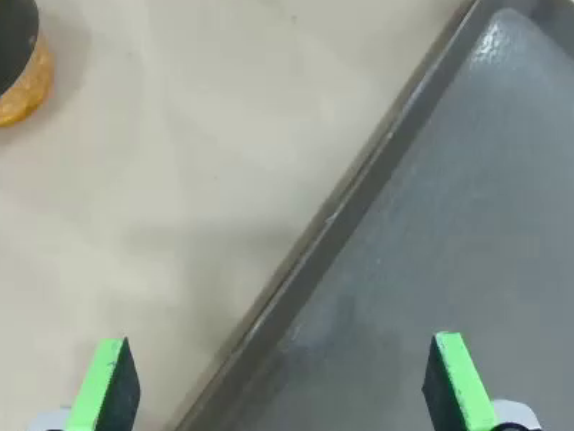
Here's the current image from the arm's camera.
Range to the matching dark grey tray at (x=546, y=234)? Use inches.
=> 10.9 in
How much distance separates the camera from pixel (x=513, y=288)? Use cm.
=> 26.9 cm
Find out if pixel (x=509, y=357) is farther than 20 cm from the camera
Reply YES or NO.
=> YES
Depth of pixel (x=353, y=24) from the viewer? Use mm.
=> 271 mm
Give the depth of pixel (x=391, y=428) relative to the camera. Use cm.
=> 25.0 cm
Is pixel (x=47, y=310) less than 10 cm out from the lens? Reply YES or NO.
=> NO
